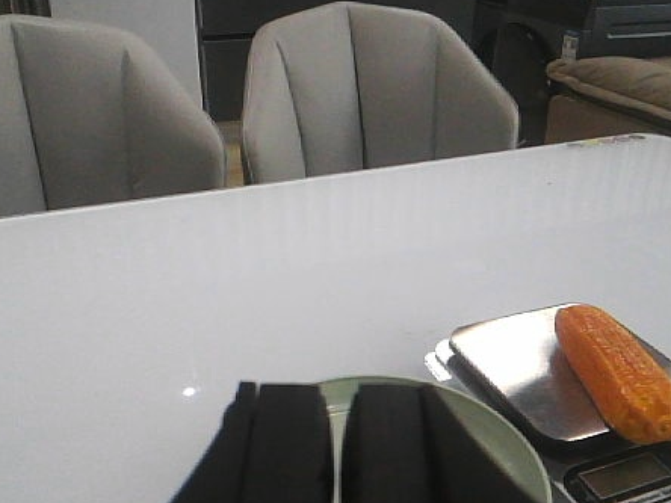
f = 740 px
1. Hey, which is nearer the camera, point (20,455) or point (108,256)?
point (20,455)
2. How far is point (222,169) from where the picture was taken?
The depth is 1142 mm.
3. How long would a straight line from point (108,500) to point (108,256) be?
Roughly 365 mm in a straight line.
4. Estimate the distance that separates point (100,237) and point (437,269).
They're about 373 mm apart.
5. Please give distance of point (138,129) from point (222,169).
approx 146 mm
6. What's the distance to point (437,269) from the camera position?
I'd estimate 748 mm.
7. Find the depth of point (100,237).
Roughly 825 mm from the viewpoint.
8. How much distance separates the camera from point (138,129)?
I'd say 1151 mm.
